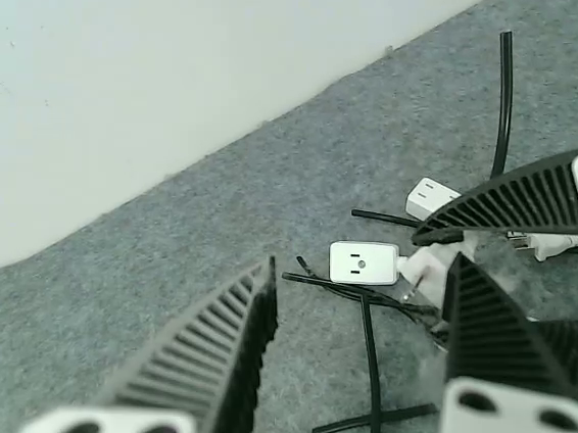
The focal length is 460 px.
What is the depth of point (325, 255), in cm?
37.5
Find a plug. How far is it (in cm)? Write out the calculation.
Pixel: (430, 195)
Opposite edges: (406, 211), (443, 185)
Span in pixels = √((443 − 406)² + (211 − 185)²) = 45 px
Real span ≈ 3.7 cm
Distance from the camera = focal length × real span / span in pixels = 460 × 3.7 / 45 = 37.8 cm
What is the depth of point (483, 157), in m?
0.418
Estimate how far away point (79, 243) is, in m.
0.453
